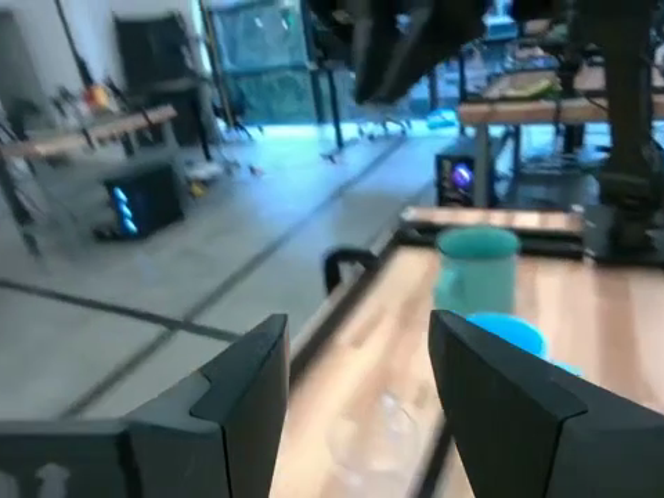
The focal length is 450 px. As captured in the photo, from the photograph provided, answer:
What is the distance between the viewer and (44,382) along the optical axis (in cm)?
196.9

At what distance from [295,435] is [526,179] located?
110.20 inches

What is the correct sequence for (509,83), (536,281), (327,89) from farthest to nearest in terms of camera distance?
(327,89) > (509,83) > (536,281)

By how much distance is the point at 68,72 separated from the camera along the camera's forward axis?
4.068 meters

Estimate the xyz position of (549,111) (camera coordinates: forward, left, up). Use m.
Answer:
(1.760, -0.841, 0.533)

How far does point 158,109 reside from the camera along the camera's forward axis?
11.796 feet

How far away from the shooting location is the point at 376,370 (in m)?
0.551

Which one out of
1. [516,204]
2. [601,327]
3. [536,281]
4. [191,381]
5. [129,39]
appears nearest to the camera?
[191,381]

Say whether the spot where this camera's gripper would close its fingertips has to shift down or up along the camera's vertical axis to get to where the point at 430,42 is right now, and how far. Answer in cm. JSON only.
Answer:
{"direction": "up", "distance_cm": 15.3}

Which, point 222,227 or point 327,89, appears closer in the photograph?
point 222,227

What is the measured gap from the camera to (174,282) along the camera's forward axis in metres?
2.685

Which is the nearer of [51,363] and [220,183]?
[51,363]

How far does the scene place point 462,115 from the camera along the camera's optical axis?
77.46 inches

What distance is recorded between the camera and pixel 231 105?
18.760 ft

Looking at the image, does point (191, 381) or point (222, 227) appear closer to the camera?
point (191, 381)

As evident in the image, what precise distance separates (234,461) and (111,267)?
331.6 centimetres

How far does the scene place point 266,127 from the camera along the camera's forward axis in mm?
5775

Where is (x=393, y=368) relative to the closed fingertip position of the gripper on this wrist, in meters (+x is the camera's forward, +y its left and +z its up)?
(0.440, -0.069, -0.126)

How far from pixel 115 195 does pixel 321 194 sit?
1602mm

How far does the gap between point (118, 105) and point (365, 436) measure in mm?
3724

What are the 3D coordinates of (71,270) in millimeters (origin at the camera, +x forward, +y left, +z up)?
(3048, 1824, -149)

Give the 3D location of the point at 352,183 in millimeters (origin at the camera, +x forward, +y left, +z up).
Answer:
(3951, -171, 575)

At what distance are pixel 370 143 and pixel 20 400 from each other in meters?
4.134

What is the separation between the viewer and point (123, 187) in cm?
317.8

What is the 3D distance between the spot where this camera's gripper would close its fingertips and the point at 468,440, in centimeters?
3.5

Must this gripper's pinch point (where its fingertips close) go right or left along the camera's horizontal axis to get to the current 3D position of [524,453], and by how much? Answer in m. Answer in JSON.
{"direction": "right", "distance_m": 0.022}

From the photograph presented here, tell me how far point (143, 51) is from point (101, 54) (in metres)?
0.406
